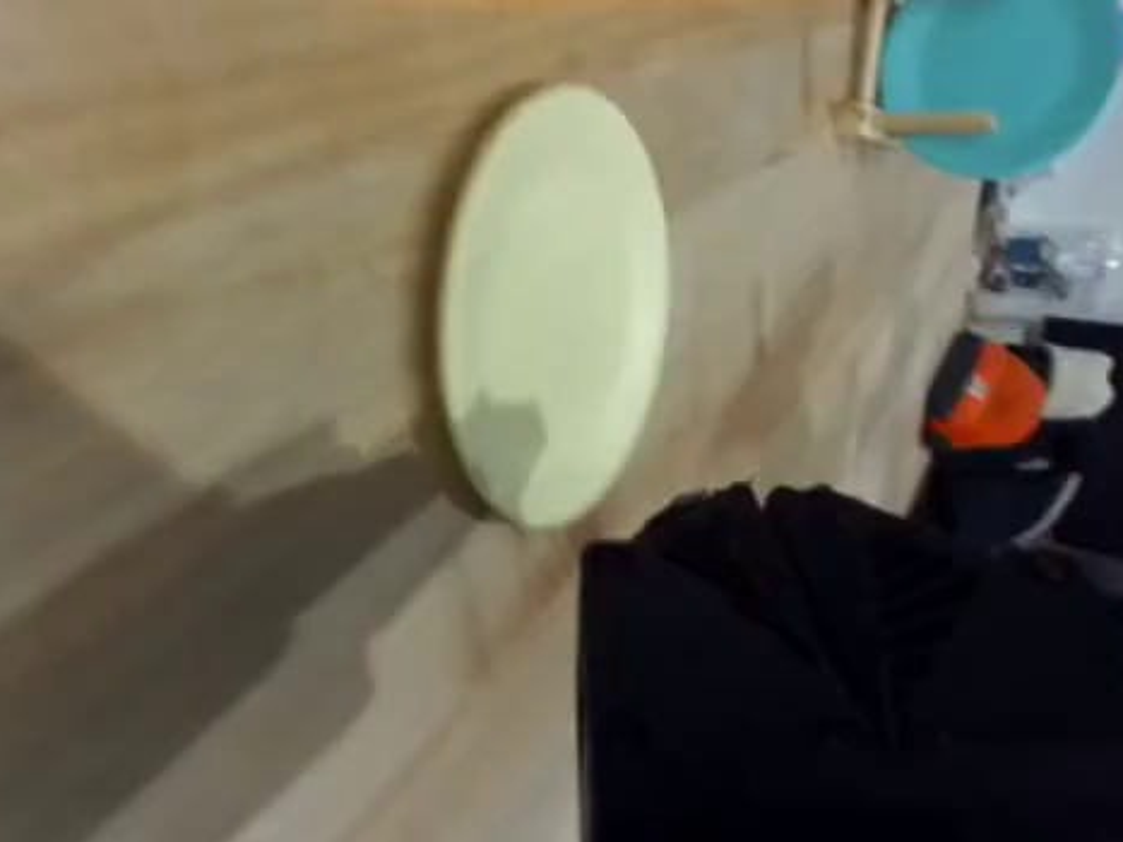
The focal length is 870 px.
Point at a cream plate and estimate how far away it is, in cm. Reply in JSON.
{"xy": [554, 301], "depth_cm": 23.7}
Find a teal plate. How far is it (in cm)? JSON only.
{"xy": [1018, 58], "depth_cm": 44.9}
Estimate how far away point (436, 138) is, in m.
0.190
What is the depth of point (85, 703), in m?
0.140
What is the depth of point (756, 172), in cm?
36.3
